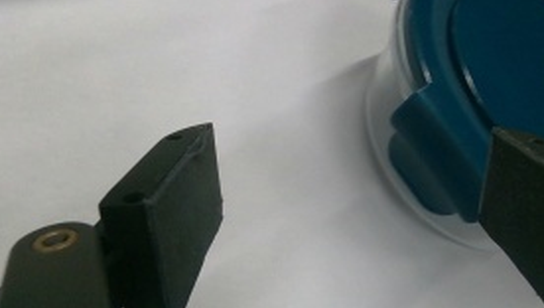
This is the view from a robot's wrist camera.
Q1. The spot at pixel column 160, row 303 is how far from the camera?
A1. 81 millimeters

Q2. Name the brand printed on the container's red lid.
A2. The lid is blue, and no brand is visible.

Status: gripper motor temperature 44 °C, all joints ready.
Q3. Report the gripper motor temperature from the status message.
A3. 44 °C

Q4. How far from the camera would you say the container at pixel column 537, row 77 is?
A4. 172 millimeters

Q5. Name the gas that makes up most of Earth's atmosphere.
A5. Nitrogen

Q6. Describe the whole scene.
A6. Two dark gripper fingers reach in over a plain white surface, one at the lower left and one at the right edge. A round, clear container with a blue lid sits at the upper right, partly out of frame. The rest of the surface is empty apart from soft shadows.

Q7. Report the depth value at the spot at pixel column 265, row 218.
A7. 178 millimeters

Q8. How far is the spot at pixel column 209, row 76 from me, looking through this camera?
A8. 201 millimeters

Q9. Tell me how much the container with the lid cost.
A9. Can't tell from the photo.

